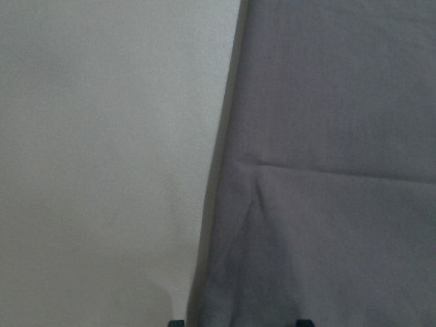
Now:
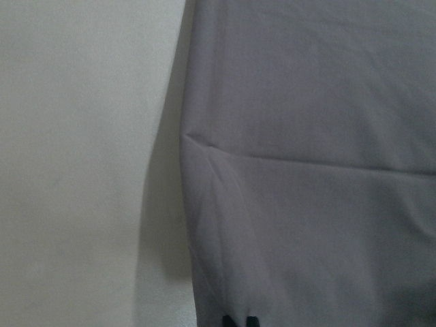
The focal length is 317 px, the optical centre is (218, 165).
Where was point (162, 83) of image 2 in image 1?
[222, 103]
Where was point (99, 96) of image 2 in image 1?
[154, 121]
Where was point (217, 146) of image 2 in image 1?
[286, 171]
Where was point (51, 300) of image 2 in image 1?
out of view
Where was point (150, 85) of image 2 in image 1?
[209, 106]
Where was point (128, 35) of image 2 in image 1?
[183, 50]
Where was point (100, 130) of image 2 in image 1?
[157, 159]
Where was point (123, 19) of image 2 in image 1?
[177, 33]
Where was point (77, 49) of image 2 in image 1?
[129, 69]
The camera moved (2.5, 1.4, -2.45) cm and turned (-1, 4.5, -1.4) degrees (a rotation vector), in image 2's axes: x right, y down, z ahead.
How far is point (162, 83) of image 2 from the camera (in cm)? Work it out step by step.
Match in image 1: (222, 103)
Lens distortion: small
Without the rotation = (222, 103) rotated by (1, -4.5, 1.4) degrees = (199, 97)
Disparity in x = 199 - 162 = 37 px
Pixels from centre = 199 - 218 = -19 px
Depth = (focal length * move right - pixels from centre * move ahead) / disparity = (317 * 2.5 - (-19) * (-2.45)) / 37 = (792.5 - 46.55) / 37 = 745.95 / 37 = 20.2 cm
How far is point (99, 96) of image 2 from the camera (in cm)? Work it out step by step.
Match in image 1: (154, 121)
Lens distortion: small
Without the rotation = (154, 121) rotated by (1, -4.5, 1.4) degrees = (129, 113)
Disparity in x = 129 - 99 = 30 px
Pixels from centre = 129 - 218 = -89 px
Depth = (focal length * move right - pixels from centre * move ahead) / disparity = (317 * 2.5 - (-89) * (-2.45)) / 30 = (792.5 - 218.05) / 30 = 574.45 / 30 = 19.1 cm
